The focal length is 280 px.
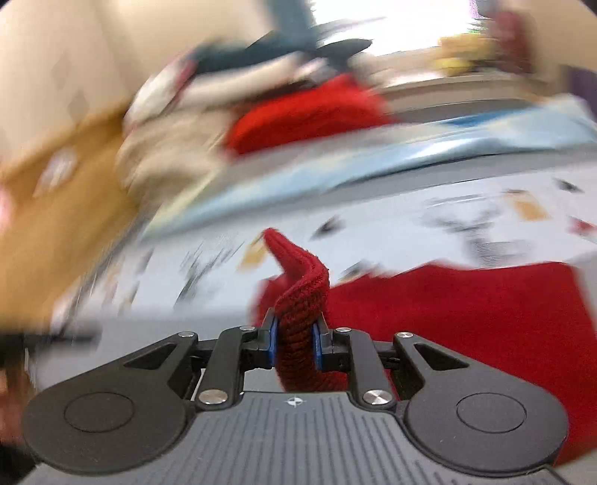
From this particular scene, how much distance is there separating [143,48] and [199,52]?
2.160 feet

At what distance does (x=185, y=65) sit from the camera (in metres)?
0.919

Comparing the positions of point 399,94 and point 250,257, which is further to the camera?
point 399,94

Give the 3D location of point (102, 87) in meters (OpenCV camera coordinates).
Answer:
(-1.086, -0.922, 1.085)

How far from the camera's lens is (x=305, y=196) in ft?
2.572

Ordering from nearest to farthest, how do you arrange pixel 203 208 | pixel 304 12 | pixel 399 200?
1. pixel 399 200
2. pixel 203 208
3. pixel 304 12

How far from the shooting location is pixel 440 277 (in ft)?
1.224

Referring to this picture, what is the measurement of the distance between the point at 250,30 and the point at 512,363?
161.2 cm

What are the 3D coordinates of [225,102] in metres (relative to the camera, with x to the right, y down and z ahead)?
(-0.266, -0.565, 0.930)

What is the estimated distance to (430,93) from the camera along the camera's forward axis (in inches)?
42.46

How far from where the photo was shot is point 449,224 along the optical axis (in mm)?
478

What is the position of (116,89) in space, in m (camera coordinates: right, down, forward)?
(-1.053, -0.954, 1.187)

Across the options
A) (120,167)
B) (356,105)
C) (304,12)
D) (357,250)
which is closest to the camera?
(357,250)

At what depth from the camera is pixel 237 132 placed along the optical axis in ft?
2.964

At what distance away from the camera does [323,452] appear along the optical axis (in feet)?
0.136

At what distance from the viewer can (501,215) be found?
1.432ft

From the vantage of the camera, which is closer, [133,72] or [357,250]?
[357,250]

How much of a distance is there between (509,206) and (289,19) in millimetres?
1795

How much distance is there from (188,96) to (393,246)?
0.981 m

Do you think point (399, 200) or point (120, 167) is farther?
point (120, 167)

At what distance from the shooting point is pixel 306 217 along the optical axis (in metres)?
0.685

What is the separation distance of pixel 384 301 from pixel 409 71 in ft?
4.850

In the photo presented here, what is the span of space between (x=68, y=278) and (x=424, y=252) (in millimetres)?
1229
